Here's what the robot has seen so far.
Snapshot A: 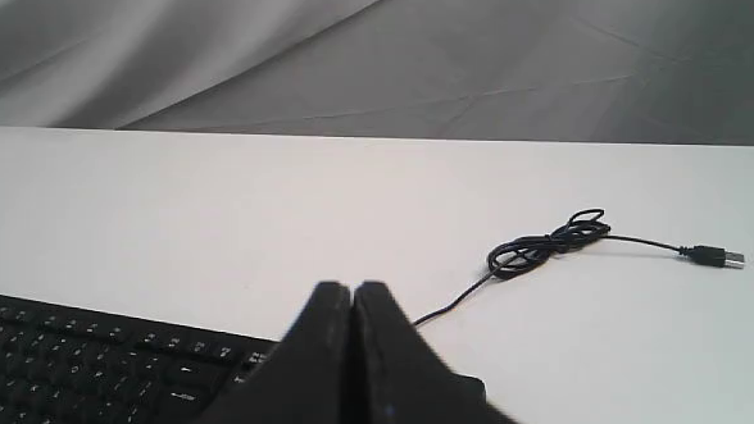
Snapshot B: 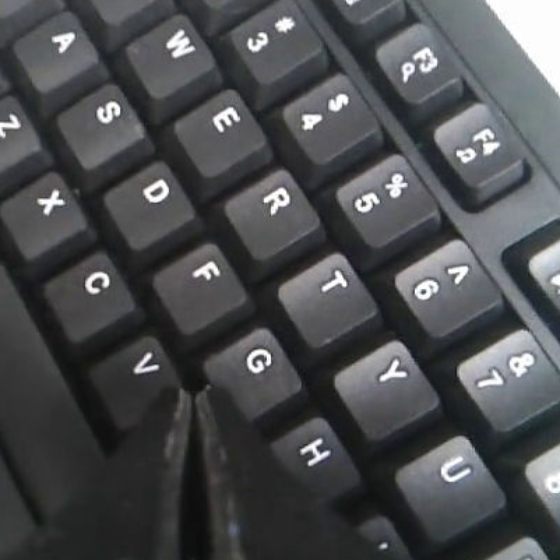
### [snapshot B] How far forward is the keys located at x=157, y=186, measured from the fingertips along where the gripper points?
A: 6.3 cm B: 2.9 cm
B

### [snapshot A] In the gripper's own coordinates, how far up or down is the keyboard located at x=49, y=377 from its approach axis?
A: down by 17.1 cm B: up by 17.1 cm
A

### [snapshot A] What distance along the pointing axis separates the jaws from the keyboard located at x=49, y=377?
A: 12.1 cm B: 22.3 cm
B

